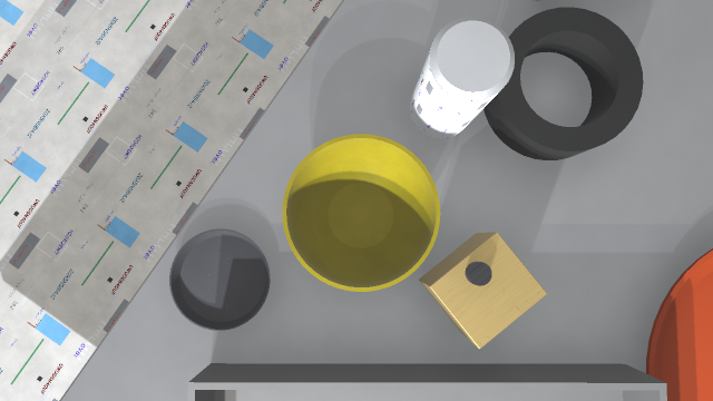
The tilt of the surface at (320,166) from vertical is 26°.
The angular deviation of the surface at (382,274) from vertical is 23°.
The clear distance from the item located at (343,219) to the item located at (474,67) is 0.03m.
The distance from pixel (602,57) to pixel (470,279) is 0.21m.
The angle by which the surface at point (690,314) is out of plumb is 90°.
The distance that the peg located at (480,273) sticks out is 0.01m.
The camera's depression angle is 86°.
